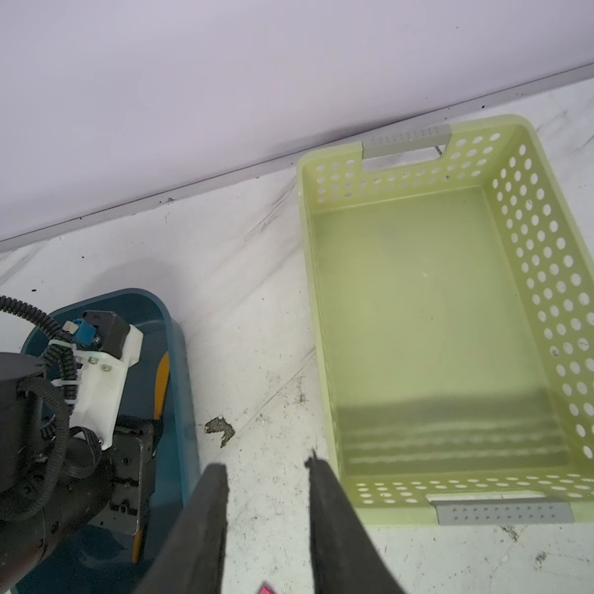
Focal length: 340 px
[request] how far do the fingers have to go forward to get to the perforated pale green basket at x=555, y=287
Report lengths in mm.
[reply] 186mm
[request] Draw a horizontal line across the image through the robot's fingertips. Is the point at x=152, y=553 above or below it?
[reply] Below
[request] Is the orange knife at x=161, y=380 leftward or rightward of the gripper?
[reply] Left
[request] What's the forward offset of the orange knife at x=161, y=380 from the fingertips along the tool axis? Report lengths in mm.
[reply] 219mm
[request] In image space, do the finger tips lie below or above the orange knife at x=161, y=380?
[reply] Below
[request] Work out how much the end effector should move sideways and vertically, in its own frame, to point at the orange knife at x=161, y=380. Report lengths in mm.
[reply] Left by 106mm / down by 158mm
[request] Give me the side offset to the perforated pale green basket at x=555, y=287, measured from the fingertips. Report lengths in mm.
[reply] Right by 248mm
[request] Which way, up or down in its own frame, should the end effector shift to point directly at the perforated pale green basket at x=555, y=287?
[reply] Down
